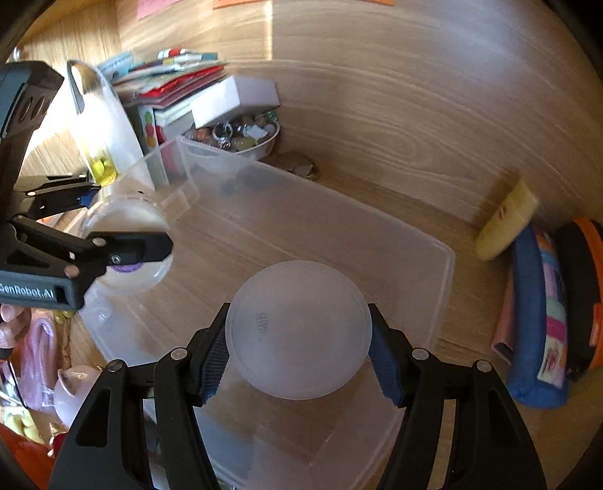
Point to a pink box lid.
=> I can't see the pink box lid here.
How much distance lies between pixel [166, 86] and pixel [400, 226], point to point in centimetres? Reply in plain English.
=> About 24.7 centimeters.
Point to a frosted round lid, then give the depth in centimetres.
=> [300, 330], 9.5 centimeters
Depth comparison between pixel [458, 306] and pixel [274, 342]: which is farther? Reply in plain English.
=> Pixel [458, 306] is the farther one.
